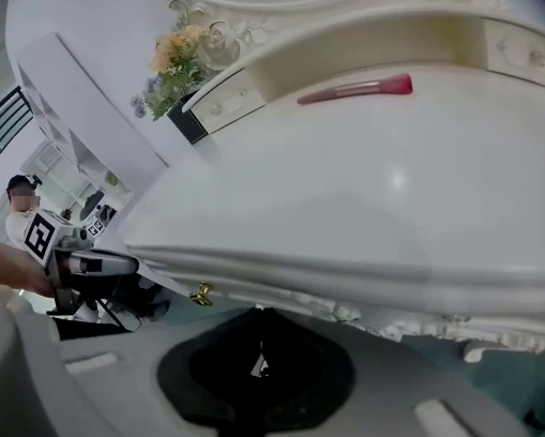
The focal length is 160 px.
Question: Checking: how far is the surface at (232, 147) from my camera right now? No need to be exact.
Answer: From where the picture was taken, the surface at (232, 147) is about 7 in away.

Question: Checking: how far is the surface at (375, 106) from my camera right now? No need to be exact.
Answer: From where the picture was taken, the surface at (375, 106) is about 4 in away.

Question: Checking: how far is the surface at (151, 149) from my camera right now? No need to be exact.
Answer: From where the picture was taken, the surface at (151, 149) is about 29 in away.

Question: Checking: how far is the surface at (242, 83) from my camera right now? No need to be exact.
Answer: From where the picture was taken, the surface at (242, 83) is about 10 in away.

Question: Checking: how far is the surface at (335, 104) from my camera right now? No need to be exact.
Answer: From where the picture was taken, the surface at (335, 104) is about 5 in away.

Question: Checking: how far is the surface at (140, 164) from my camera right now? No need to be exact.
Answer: From where the picture was taken, the surface at (140, 164) is about 28 in away.

